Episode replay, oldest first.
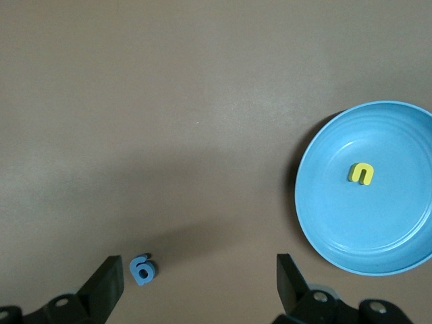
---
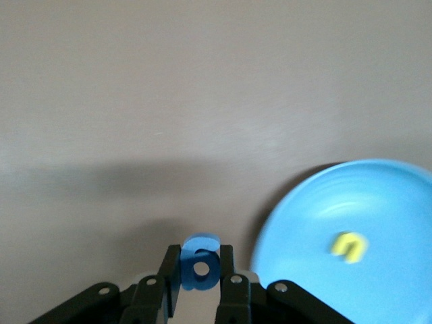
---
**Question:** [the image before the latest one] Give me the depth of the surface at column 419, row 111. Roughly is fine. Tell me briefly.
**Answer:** Estimated at 28 centimetres.

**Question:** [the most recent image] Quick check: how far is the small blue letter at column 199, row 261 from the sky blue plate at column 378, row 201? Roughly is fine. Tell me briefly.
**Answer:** About 18 centimetres.

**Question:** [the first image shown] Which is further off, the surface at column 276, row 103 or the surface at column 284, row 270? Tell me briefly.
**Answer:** The surface at column 276, row 103, it's more distant.

